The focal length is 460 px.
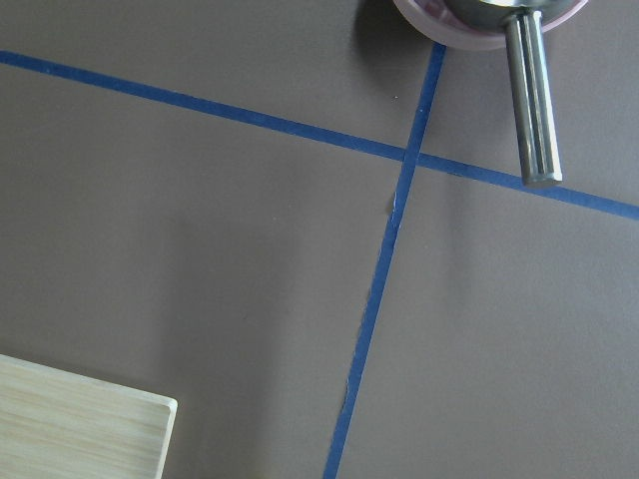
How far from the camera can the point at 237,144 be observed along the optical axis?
36.0cm

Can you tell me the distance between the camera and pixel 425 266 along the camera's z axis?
1.176 feet

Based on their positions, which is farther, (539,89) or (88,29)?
(88,29)

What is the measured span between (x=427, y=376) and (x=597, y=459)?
0.15m

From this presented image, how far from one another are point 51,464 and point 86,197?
0.20 metres

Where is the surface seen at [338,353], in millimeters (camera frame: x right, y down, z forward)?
(14, 90, 360)

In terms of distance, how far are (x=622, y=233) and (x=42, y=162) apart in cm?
45.6

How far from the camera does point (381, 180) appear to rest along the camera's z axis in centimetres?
35.8

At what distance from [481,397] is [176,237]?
0.27 metres

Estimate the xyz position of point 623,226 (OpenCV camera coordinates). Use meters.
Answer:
(0.234, -0.009, 0.357)

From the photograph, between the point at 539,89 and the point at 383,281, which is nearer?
the point at 539,89

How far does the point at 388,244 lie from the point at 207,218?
143 millimetres

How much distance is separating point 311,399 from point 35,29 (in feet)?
1.19

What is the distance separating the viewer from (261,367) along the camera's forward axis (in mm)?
360

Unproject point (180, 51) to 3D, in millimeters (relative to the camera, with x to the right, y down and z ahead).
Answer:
(-110, -146, 360)

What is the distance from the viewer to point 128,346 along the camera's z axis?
0.36 metres

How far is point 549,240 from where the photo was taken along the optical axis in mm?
357

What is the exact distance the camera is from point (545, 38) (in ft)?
1.17

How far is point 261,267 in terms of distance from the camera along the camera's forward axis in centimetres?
36.0

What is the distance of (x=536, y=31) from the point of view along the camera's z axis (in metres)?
0.25
